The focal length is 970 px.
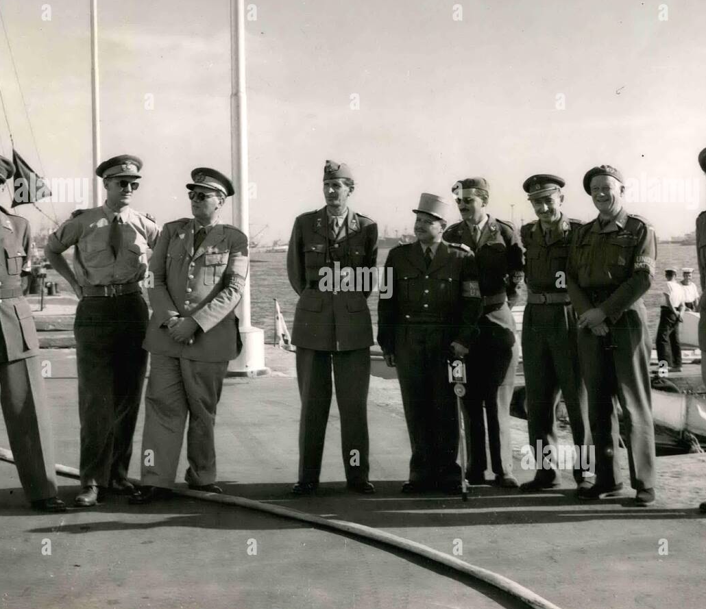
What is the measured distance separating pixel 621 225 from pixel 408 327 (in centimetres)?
135

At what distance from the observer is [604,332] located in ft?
17.8

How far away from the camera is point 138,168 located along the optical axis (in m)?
5.63

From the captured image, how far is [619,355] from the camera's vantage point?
5458 millimetres

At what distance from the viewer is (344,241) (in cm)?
574

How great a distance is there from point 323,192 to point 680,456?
2.97 meters

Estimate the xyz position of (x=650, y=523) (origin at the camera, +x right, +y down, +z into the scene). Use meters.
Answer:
(1.50, 1.10, 4.88)

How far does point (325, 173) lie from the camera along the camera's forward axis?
573cm

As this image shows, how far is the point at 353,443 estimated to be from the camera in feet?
18.7

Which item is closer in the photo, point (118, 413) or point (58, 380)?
point (118, 413)

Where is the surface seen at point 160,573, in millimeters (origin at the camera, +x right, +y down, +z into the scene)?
(-835, 1163, 4196)

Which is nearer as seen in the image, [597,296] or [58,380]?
[597,296]

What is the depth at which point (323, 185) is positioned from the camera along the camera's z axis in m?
5.75

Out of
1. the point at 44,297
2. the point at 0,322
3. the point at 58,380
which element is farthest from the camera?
the point at 44,297

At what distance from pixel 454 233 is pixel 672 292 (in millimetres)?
8942

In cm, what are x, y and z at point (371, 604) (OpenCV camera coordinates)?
(8, 120, 386)

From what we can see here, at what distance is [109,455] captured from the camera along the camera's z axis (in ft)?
18.2

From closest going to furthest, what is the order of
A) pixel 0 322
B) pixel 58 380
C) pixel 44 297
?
pixel 0 322 → pixel 58 380 → pixel 44 297

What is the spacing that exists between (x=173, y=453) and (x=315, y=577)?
1615 millimetres

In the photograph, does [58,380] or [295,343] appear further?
[58,380]

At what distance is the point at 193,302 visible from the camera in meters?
5.55

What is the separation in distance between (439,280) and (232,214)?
13.3ft

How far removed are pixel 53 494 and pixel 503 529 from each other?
2399 millimetres
